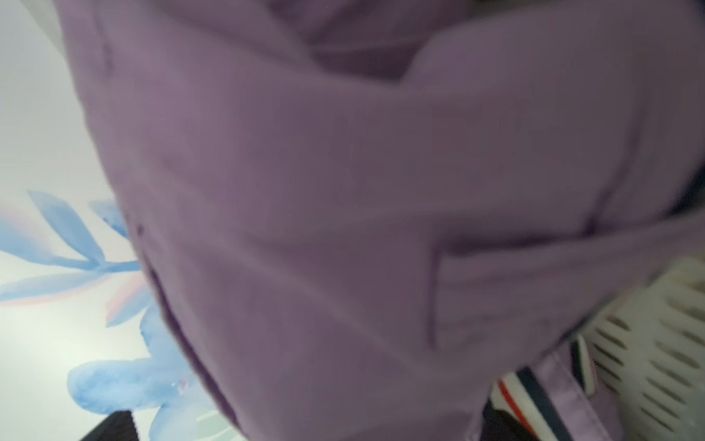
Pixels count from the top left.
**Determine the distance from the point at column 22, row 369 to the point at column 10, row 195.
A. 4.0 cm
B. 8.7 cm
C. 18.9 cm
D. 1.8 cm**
B

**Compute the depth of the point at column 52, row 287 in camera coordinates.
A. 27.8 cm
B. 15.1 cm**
B

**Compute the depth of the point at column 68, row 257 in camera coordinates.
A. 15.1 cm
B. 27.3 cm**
A

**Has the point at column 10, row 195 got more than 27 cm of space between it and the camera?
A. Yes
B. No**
B

